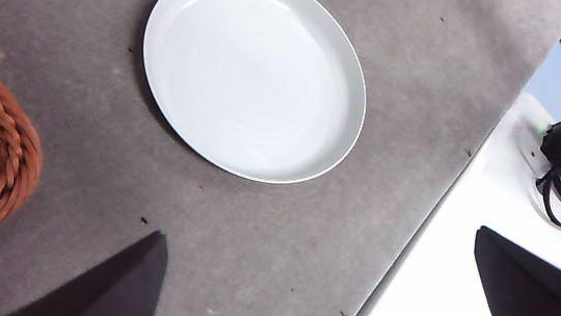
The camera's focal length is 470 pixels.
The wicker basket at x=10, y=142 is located 18.3 centimeters from the end effector's fingertips.
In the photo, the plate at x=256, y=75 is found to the left of the gripper.
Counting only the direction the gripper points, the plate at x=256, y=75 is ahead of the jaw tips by 26.9 centimeters.
